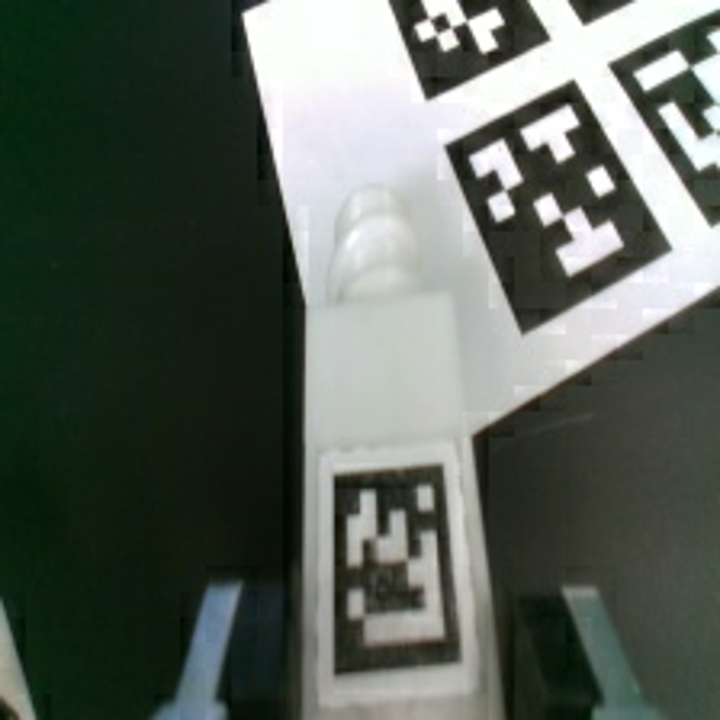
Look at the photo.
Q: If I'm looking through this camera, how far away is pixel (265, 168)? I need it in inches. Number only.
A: 6.5
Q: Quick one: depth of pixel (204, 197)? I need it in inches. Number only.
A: 6.4
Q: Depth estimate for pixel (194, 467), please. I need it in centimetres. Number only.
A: 12.6
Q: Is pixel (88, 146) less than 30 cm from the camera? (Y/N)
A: Y
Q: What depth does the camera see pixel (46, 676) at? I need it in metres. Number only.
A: 0.109
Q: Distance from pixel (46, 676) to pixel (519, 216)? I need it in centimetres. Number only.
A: 13.8
